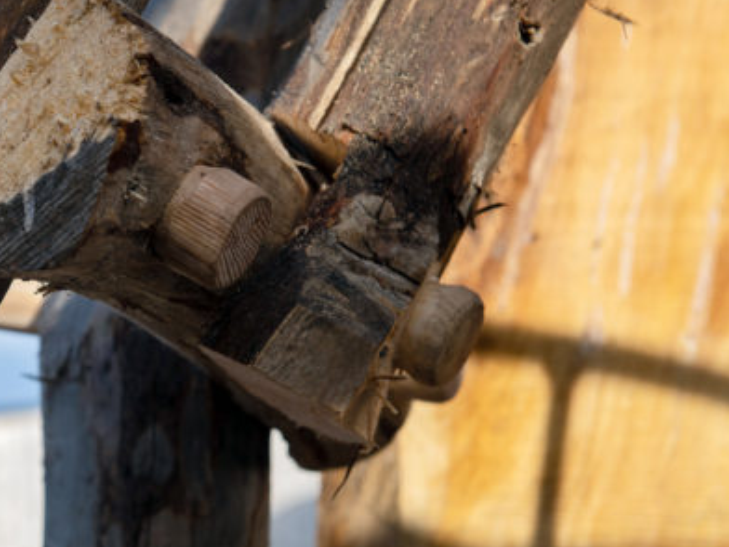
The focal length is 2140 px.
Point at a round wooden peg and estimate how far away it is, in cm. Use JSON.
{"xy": [214, 226], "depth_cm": 60.6}
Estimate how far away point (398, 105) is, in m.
0.68
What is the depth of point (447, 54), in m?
0.68
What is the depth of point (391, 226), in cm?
66.2
